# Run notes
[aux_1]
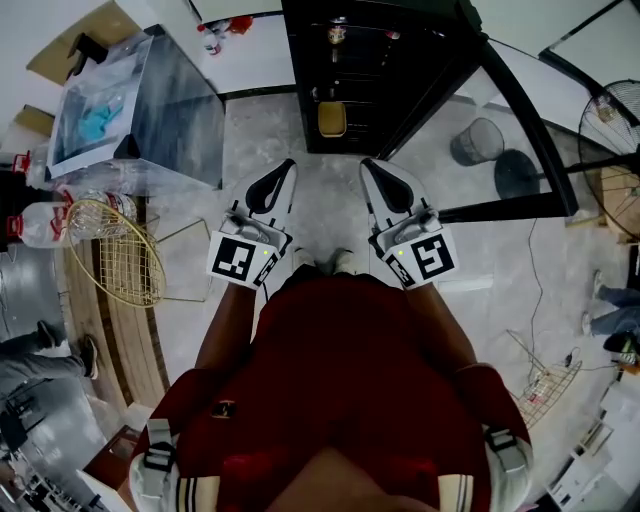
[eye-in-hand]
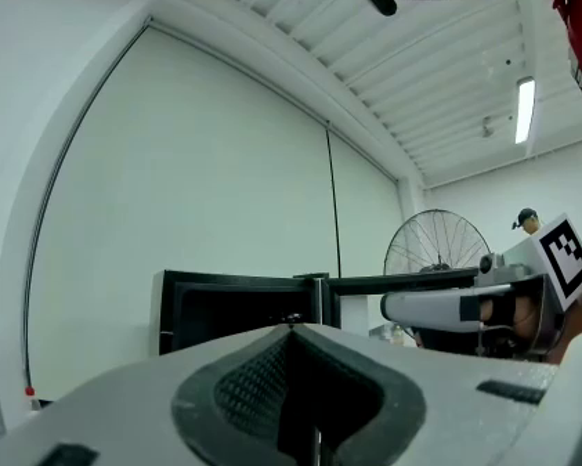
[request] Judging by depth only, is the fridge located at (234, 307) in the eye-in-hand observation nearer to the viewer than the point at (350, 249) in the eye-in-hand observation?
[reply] yep
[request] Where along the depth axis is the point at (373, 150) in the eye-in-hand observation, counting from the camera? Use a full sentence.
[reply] The range from the camera to the point at (373, 150) in the eye-in-hand observation is 2514 mm.
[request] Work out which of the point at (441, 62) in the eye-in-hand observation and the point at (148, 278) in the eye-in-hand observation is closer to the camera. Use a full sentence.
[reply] Between the point at (441, 62) in the eye-in-hand observation and the point at (148, 278) in the eye-in-hand observation, the one closer to the camera is the point at (148, 278) in the eye-in-hand observation.
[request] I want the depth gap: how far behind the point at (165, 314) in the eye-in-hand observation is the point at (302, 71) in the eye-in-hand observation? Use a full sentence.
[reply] Behind the point at (165, 314) in the eye-in-hand observation, at a greater camera distance, sits the point at (302, 71) in the eye-in-hand observation, by 1186 mm.
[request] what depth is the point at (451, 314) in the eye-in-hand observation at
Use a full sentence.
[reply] By my estimate, the point at (451, 314) in the eye-in-hand observation is 135 mm from the camera.
